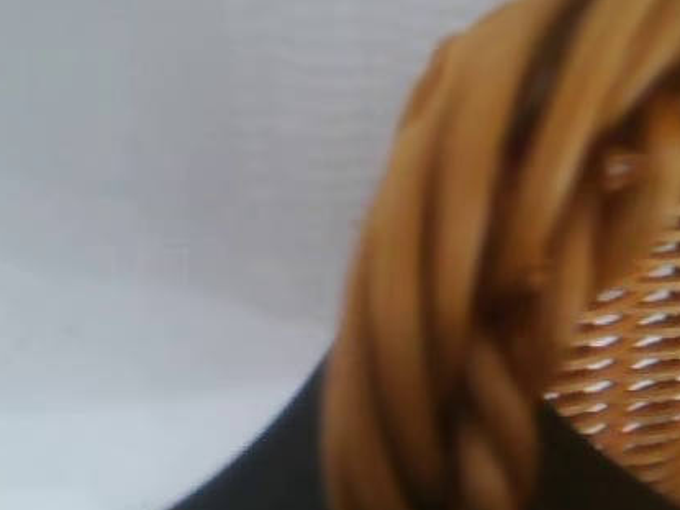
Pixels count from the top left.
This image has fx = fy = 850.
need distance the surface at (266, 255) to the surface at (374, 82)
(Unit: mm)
It comes to 52 mm.

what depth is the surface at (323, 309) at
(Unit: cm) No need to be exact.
About 23 cm from the camera.

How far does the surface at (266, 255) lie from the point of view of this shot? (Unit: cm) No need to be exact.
It's about 22 cm away.

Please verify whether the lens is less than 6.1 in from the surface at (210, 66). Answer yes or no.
no

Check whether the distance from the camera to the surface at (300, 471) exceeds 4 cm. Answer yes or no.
yes

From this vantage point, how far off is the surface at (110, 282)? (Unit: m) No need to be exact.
Around 0.21 m.

